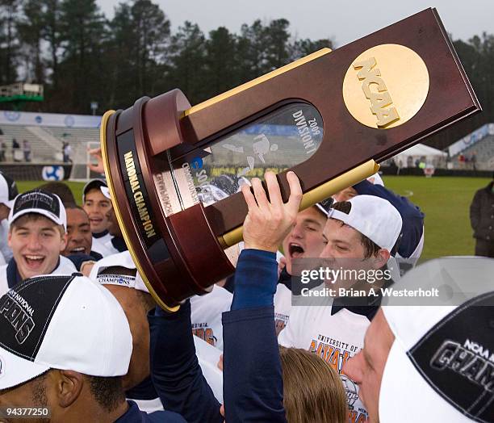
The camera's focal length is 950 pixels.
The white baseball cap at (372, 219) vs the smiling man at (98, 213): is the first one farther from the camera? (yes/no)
no

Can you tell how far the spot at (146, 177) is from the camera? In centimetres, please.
178.5 cm

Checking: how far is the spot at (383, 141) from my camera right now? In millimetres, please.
1733 mm

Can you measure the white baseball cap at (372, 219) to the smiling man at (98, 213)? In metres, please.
2.088 m

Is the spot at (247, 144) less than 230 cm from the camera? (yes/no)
yes

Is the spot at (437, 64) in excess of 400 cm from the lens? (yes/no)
no

